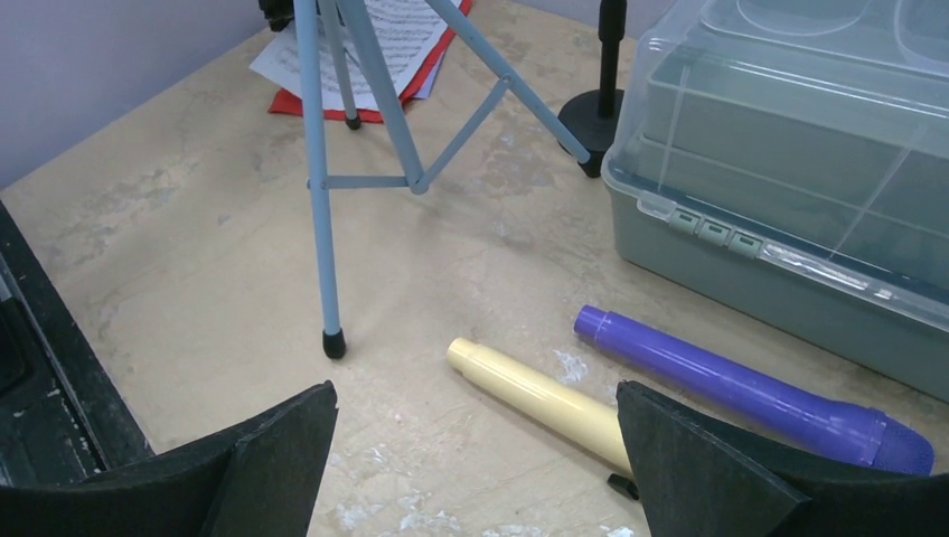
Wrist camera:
(1) sideways move needed to align with the purple microphone? Don't use digits.
Solution: right: twenty-three centimetres
